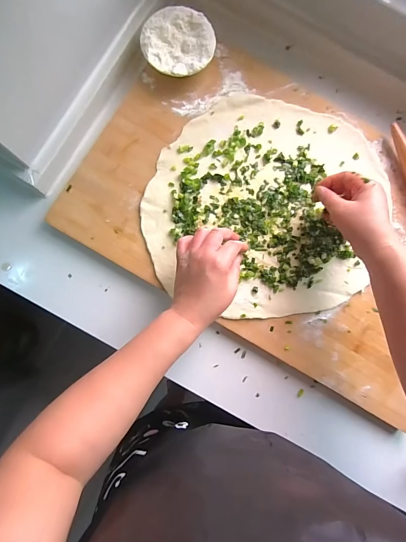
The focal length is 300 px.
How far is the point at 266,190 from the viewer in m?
0.464

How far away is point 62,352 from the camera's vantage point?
1087 millimetres

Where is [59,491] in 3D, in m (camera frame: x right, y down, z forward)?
(-0.120, 0.183, 0.248)

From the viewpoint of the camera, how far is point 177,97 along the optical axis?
1.582ft

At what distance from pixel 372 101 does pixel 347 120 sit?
0.081 metres

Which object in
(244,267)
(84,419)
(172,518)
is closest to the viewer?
(172,518)

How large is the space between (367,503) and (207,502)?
122 mm

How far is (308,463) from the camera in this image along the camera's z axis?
0.952 ft

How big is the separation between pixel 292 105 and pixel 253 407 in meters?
0.483

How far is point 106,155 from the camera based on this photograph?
18.38 inches

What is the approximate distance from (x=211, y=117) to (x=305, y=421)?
499 millimetres

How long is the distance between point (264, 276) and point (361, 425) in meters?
0.289

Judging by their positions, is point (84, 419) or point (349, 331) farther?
point (349, 331)

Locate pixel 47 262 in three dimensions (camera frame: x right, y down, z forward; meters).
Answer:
(-0.241, -0.013, 0.465)

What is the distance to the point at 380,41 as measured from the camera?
1.611 feet

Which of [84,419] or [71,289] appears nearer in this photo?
[84,419]

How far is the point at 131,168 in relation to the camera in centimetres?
46.5

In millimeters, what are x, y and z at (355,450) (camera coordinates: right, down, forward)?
(242, 284, 468)

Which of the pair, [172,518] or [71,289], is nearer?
[172,518]

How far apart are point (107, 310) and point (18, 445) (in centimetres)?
22.3

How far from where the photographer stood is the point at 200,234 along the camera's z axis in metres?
0.381

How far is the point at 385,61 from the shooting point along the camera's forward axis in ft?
1.674

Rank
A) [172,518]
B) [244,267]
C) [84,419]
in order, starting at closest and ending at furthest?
[172,518]
[84,419]
[244,267]
